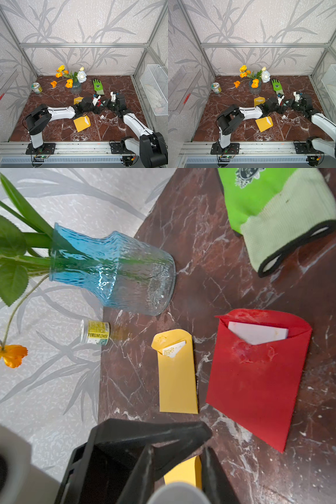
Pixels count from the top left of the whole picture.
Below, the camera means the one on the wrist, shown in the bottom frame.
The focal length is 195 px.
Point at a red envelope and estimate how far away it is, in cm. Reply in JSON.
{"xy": [257, 379], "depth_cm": 20.8}
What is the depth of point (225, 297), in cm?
26.2
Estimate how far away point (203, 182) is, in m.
0.324
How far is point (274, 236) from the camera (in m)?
0.202
